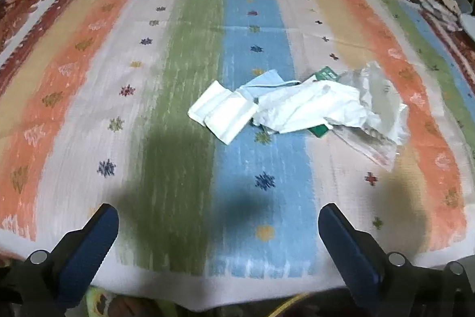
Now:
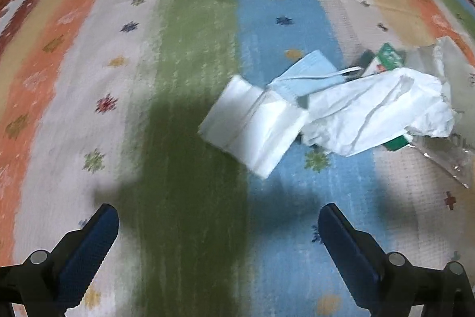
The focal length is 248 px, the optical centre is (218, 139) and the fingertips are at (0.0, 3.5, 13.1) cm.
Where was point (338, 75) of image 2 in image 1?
[284, 84]
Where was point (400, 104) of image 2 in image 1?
[321, 103]
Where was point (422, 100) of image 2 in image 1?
[340, 101]
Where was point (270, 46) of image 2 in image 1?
[243, 65]
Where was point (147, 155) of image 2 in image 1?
[152, 124]
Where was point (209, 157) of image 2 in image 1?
[192, 128]
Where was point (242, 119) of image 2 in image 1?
[215, 107]
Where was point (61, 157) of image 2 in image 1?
[90, 121]
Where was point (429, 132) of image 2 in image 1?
[344, 123]
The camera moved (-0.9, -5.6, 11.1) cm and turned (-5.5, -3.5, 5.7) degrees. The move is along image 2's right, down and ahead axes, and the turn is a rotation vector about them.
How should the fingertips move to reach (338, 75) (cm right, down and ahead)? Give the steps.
In image 1: (284, 84)
Lens distortion: too large to triangulate
Depth by eye ≈ 20.6 cm
Right of the camera ≈ 11.2 cm
Down from the camera ≈ -5.9 cm
From the fingertips = (right, down, depth) - fingertips = (11.2, -5.9, 20.6) - (0.0, 3.5, 13.1) = (11.2, -9.4, 7.5) cm
Between the fingers? no
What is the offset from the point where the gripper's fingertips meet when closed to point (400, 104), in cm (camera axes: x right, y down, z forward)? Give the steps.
In image 1: (321, 103)
Lens distortion: too large to triangulate
Depth by eye ≈ 15.5 cm
Right of the camera ≈ 14.3 cm
Down from the camera ≈ -2.7 cm
From the fingertips = (right, down, depth) - fingertips = (14.3, -2.7, 15.5) - (0.0, 3.5, 13.1) = (14.3, -6.2, 2.4) cm
Between the fingers? no
